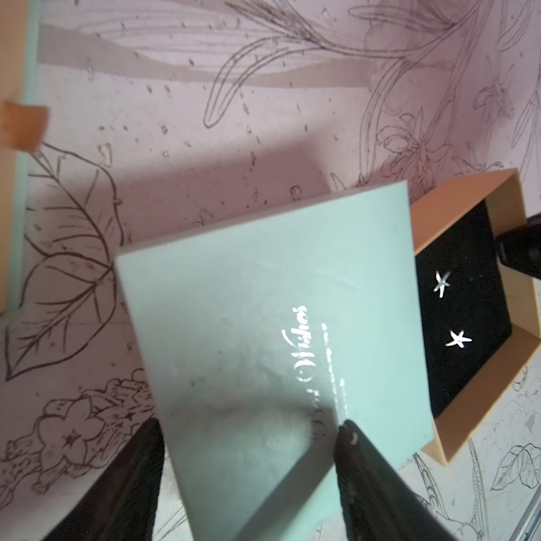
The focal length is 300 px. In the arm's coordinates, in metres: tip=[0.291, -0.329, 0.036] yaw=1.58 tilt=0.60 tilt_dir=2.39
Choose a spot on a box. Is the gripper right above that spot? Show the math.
Box: pixel (456, 205)
Where the gripper would land: (222, 400)
Offset right in the image: about 0.094 m
Offset up in the image: about 0.072 m
Image right, in the arm's axes = (cos(yaw), sin(yaw)) = (cos(1.58), sin(1.58)) = (-0.009, 1.000)
Image up, in the arm's axes = (-sin(yaw), cos(yaw)) = (-1.000, -0.009)
Move = offset right * image right + offset up * image up = 0.094 * (-0.009, 1.000) + 0.072 * (-1.000, -0.009) = (-0.073, 0.093) m
Target = tip + move = (0.291, -0.329) + (-0.073, 0.093) = (0.218, -0.236) m
Length of the move = sqrt((-0.073)^2 + 0.093^2) = 0.118 m
Lined up (within 0.02 m)? 0.118 >= 0.02, so no
